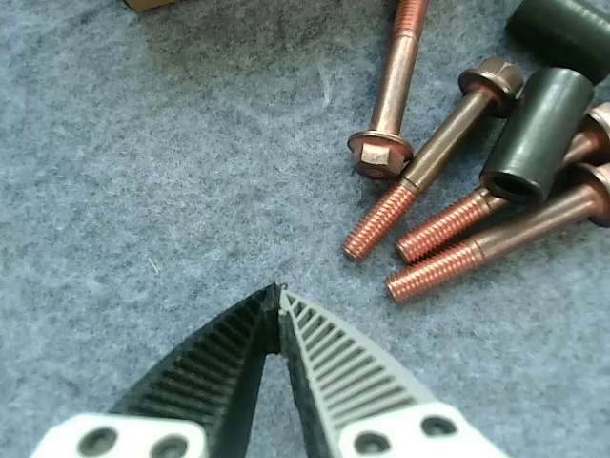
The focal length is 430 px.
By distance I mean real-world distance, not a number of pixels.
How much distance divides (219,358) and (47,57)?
17.9 cm

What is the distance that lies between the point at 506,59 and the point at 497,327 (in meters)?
0.117

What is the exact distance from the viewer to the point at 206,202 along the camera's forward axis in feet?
0.612

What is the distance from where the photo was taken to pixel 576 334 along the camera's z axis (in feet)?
0.557

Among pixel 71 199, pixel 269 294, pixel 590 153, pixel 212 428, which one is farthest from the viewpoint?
pixel 71 199

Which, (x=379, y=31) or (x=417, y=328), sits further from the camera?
(x=379, y=31)

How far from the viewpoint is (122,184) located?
0.621 ft

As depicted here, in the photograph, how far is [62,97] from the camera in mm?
197

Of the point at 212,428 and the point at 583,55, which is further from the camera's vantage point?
the point at 583,55

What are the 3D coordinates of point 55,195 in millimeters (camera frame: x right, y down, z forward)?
(-110, -14, 189)

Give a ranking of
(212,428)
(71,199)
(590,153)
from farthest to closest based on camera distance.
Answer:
(71,199) > (590,153) > (212,428)

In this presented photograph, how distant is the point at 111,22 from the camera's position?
8.00 inches

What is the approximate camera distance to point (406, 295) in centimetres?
16.7

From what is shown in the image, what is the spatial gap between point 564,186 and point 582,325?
5.5 centimetres

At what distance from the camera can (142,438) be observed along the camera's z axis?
0.072 meters

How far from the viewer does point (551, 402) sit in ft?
0.545

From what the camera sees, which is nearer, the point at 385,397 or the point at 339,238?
the point at 385,397

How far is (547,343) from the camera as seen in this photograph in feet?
0.557

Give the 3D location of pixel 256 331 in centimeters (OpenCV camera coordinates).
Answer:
(-1.3, 2.7, 11.4)

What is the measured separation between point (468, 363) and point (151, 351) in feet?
0.418

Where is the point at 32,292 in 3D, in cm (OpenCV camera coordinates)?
(-11.5, 2.7, 18.3)

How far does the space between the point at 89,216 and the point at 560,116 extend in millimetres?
189
